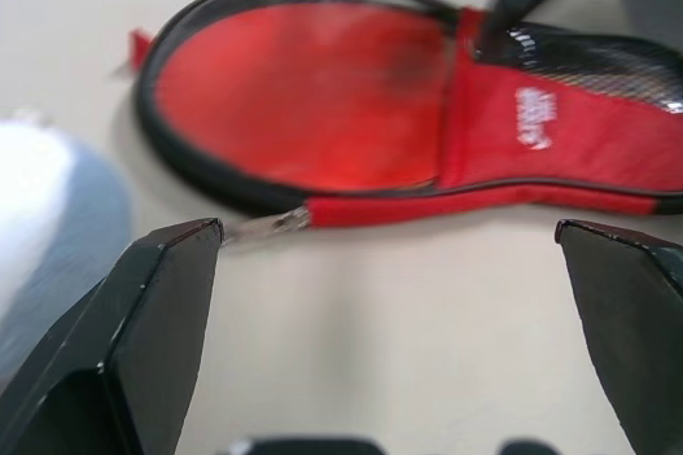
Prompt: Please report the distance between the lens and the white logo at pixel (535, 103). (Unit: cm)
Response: 23.2cm

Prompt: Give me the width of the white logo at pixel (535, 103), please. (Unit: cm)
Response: 1.7cm

